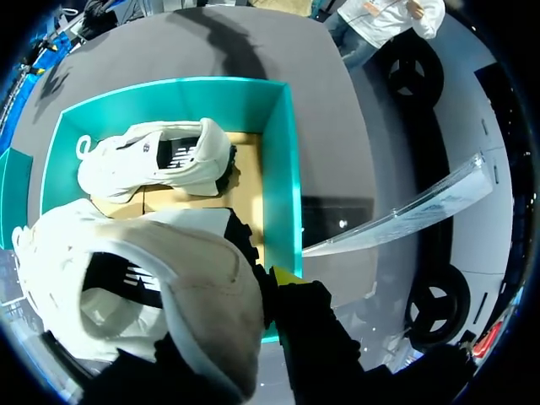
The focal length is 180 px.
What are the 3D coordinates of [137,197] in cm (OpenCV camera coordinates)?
(-22.2, -0.9, 25.6)

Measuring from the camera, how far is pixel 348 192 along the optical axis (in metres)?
0.351

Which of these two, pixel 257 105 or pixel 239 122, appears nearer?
pixel 257 105

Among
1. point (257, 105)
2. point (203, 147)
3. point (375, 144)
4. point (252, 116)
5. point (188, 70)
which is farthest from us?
point (375, 144)

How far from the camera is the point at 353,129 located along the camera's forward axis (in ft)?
1.230

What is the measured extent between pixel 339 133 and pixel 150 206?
0.412m

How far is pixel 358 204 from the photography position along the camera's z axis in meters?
0.354

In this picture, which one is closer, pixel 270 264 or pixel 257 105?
pixel 257 105

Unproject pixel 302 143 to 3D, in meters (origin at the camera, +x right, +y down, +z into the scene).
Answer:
(0.076, -0.115, 0.336)

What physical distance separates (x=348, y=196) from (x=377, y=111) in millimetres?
1825

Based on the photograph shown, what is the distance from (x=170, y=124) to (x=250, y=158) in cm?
15.0

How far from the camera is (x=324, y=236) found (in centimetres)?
32.8

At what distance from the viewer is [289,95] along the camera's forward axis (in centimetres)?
18.4

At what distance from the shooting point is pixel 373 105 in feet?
4.837

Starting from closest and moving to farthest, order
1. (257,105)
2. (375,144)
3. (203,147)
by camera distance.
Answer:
1. (203,147)
2. (257,105)
3. (375,144)

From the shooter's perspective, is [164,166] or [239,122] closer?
[164,166]

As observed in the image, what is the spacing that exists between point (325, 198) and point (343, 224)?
7.0 centimetres

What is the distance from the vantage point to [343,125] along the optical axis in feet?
1.204

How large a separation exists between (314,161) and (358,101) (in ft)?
0.879

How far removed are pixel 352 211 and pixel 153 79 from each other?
1.784ft

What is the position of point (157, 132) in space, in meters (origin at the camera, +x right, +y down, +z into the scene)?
(-0.135, -0.088, 0.185)

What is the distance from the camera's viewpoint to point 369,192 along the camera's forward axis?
1.203 ft

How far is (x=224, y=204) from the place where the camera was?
288 millimetres
